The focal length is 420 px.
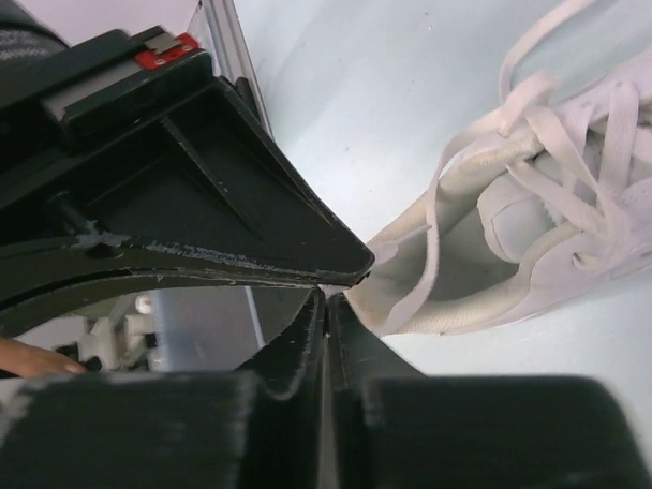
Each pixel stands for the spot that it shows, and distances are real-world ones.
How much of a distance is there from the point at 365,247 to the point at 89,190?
3.47 inches

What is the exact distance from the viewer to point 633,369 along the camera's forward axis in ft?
0.687

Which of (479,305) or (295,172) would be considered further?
(479,305)

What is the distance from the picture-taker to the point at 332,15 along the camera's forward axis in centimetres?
39.7

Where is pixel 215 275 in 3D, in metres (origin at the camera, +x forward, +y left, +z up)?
(0.140, 0.037, -0.010)

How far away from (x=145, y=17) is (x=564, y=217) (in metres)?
0.715

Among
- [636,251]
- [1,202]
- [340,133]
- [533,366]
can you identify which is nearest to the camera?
[1,202]

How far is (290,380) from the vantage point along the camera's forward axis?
0.071 m

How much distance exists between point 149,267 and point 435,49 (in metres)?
0.265

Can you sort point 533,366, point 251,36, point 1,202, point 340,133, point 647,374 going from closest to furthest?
point 1,202 < point 647,374 < point 533,366 < point 340,133 < point 251,36

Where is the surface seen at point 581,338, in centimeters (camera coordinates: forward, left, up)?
(22.8, -14.2, -5.2)

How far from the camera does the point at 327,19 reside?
40.3 cm

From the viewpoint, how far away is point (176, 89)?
0.133 m

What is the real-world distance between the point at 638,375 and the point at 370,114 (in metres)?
0.262

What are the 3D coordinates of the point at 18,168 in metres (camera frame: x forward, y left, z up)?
(0.115, 0.084, 0.021)

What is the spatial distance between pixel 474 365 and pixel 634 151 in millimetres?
186

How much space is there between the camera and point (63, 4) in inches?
23.69

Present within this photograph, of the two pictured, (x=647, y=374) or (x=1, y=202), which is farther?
(x=647, y=374)

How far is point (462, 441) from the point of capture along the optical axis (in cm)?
3.1

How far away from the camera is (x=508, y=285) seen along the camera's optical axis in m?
0.166

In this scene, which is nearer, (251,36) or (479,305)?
(479,305)

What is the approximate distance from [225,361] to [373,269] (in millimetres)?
417

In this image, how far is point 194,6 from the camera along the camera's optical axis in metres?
0.658
